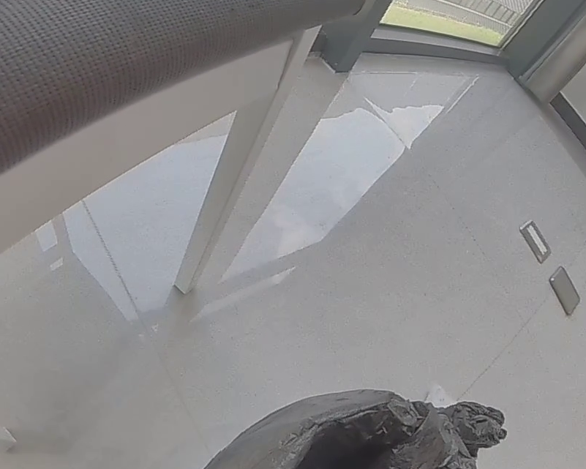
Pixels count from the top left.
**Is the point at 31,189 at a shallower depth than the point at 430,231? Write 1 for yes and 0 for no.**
1

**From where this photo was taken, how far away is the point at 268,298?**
It's 23.3 inches away.

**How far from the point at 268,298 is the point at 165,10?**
Looks like 20.1 inches.

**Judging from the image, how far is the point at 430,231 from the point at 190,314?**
Roughly 22.9 inches in a straight line.

